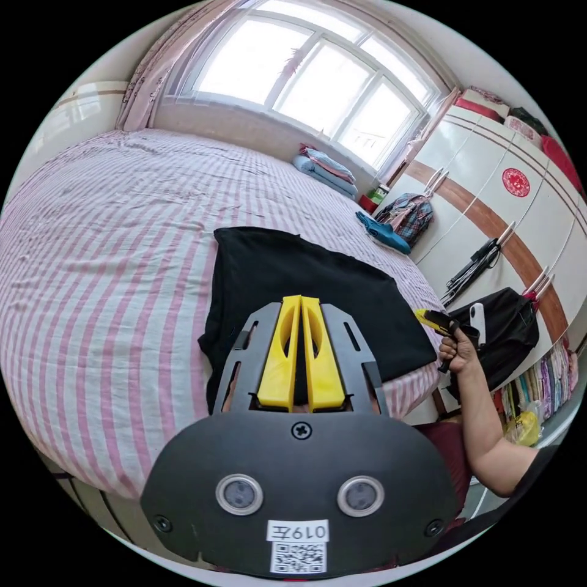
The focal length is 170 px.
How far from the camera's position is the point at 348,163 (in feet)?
6.78

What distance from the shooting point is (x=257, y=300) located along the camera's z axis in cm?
31.0

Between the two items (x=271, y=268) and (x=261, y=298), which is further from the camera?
(x=271, y=268)

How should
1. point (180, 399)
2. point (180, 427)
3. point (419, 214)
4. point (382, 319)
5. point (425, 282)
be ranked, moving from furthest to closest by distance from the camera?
point (419, 214) > point (425, 282) > point (382, 319) > point (180, 399) > point (180, 427)

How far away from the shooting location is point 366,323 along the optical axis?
1.368 ft

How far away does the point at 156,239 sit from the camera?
30.0 centimetres

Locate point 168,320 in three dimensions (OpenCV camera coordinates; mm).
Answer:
(-200, 36, 225)

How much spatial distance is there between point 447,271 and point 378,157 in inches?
95.71

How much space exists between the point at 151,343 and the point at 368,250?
3.028 feet

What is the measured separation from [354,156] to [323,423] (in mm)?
3254

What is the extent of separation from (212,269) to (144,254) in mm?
157

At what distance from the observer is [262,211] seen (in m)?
0.58

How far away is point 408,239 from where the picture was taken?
179.7 centimetres

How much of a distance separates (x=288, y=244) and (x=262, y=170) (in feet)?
3.06

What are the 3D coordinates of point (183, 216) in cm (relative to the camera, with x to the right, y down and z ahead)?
(-31.5, -22.5, 38.9)

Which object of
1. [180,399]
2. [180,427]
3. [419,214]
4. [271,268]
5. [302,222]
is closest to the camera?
[180,427]

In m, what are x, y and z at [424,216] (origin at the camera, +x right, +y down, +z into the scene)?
(1.559, -0.978, 1.608)

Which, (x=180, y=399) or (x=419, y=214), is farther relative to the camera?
(x=419, y=214)

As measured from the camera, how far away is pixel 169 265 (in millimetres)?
282

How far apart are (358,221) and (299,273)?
3.382 feet

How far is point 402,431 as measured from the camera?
4.2cm

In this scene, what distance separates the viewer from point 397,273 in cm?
83.4

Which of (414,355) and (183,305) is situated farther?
(414,355)
